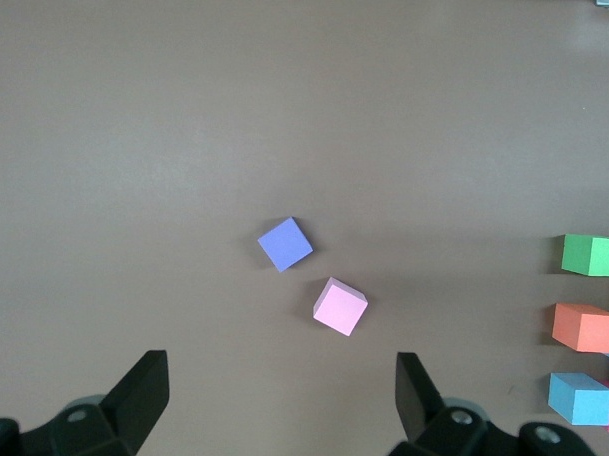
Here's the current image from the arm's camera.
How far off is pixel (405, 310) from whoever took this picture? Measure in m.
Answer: I'd say 0.656 m.
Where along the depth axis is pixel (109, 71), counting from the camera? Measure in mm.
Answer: I'd estimate 613 mm.
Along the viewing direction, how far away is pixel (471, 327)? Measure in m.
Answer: Roughly 0.662 m from the viewpoint.
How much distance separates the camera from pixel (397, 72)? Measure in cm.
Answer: Its depth is about 62.1 cm.
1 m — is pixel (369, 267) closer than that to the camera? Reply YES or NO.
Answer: YES
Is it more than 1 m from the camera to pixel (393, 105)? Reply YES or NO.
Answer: NO
